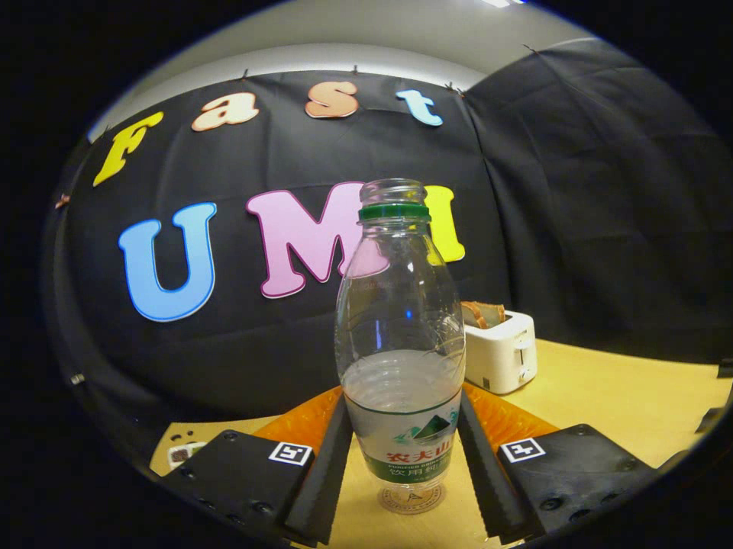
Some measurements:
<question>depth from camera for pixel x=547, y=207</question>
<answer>Depth: 0.755 meters.</answer>
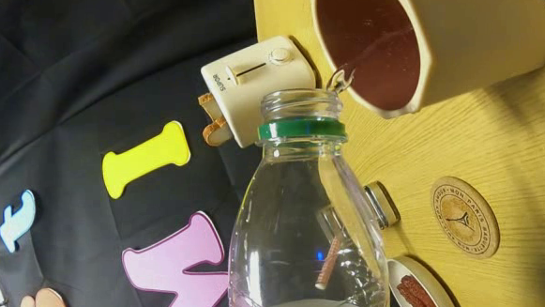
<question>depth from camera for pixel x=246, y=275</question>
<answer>Depth: 0.098 meters.</answer>
